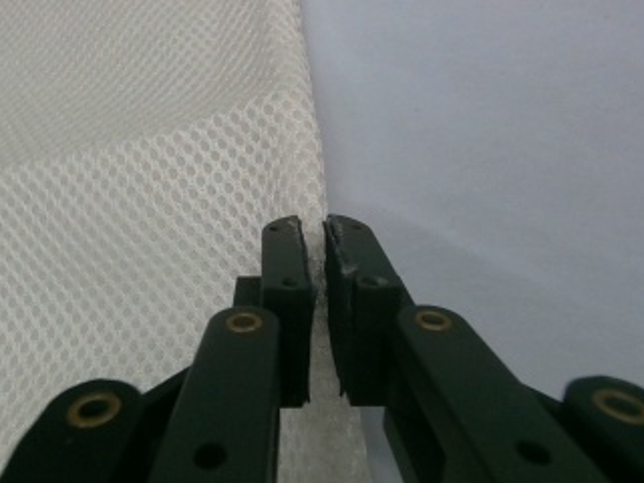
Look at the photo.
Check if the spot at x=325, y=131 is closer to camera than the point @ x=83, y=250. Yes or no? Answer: no
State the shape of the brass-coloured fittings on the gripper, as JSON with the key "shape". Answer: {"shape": "ring"}
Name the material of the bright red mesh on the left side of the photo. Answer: The mesh is white, not red; it looks like fabric.
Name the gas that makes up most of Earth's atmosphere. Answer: Nitrogen
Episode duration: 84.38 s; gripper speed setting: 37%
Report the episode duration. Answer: 84.38 s
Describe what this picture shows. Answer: A black two-fingered gripper points at the edge of a pale mesh fabric lying beside a smooth, light bluish surface.
